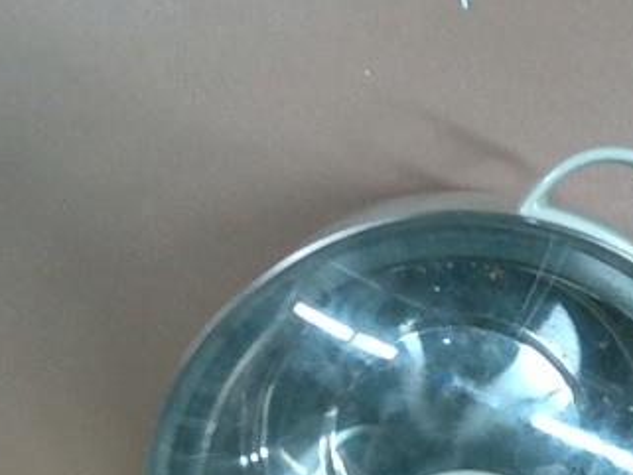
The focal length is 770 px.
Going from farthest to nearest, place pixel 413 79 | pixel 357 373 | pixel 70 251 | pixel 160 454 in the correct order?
pixel 70 251 → pixel 413 79 → pixel 357 373 → pixel 160 454

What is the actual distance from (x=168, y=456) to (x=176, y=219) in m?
0.164

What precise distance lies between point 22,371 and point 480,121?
0.922 ft

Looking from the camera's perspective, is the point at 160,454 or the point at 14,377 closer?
the point at 160,454

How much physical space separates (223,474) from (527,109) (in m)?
0.232

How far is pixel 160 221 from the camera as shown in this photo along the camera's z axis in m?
0.424

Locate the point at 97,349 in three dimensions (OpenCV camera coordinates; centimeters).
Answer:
(-11.6, 6.2, 43.4)

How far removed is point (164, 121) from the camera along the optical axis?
42.0 cm

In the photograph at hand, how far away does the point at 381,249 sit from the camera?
0.898 ft

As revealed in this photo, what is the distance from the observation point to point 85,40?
0.423 m

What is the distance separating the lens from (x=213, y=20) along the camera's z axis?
413mm

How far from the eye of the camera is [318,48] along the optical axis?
1.329 feet

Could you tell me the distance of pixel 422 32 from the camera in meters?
0.396

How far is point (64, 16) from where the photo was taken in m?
0.424

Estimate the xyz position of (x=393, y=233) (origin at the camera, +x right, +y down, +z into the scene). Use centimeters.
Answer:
(2.7, -0.1, 27.0)

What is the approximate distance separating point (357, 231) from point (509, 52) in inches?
6.89

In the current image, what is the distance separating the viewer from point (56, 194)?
0.431 m

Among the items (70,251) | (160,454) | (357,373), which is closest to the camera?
(160,454)

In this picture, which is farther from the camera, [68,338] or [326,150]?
[68,338]

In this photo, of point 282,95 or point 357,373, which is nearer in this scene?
point 357,373

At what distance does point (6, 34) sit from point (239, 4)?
0.392 ft

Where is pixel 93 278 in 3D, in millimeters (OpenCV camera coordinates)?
(-116, 23, 431)

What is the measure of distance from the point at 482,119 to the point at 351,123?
0.067 meters
